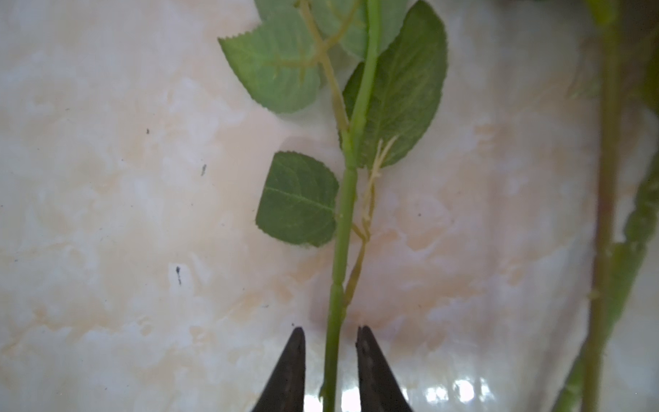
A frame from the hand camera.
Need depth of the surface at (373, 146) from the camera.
3.5 inches
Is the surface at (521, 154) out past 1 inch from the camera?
Yes
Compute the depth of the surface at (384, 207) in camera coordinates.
3.9 inches
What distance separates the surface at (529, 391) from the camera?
3.7 inches
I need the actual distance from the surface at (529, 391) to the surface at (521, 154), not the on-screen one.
3.4 inches
